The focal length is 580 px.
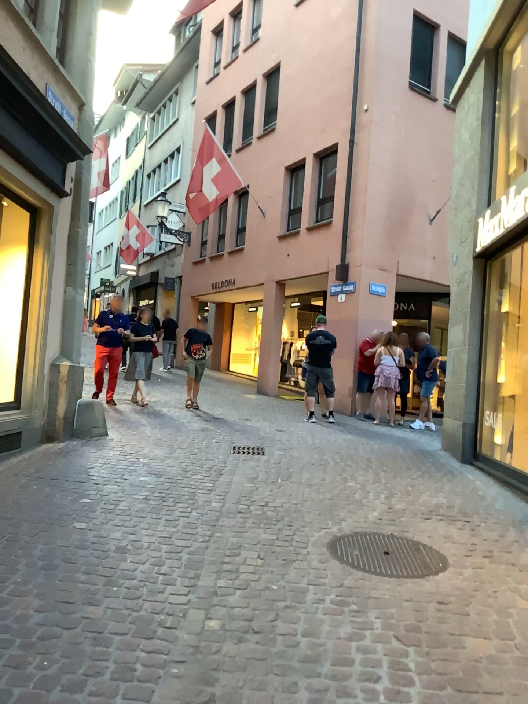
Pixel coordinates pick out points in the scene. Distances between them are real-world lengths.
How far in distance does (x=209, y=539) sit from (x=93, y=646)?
1.34 meters

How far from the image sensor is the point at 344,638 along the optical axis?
250cm

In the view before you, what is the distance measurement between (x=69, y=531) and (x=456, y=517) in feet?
9.08

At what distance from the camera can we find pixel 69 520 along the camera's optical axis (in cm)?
369

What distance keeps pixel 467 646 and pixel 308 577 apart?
900 millimetres

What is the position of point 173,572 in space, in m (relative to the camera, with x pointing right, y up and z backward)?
(-0.47, -1.20, -3.08)

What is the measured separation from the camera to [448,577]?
128 inches

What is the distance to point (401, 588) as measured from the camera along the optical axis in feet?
10.1

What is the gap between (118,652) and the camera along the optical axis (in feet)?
7.53

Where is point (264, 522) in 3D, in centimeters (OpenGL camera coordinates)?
(1, -122, -400)

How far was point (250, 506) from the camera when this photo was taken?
4.36m

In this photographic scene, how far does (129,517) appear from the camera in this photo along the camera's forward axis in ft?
12.7

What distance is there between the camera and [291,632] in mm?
2529

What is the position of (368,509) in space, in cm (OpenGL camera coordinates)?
(81, -126, -447)

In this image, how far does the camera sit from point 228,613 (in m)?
2.67
